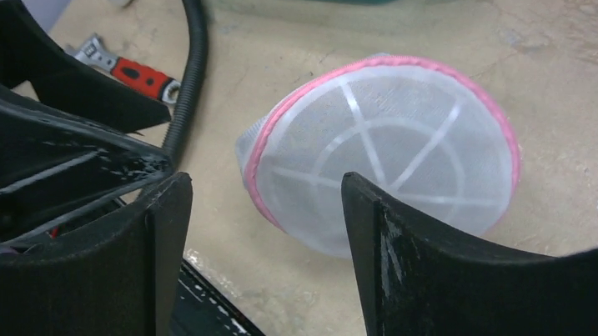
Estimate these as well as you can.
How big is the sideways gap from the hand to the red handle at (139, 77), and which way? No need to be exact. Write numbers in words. Left: seventeen centimetres
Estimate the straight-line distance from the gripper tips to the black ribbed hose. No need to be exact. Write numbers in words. Thirty-one centimetres
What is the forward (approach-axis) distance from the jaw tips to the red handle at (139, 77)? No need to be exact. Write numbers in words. Twenty-eight centimetres
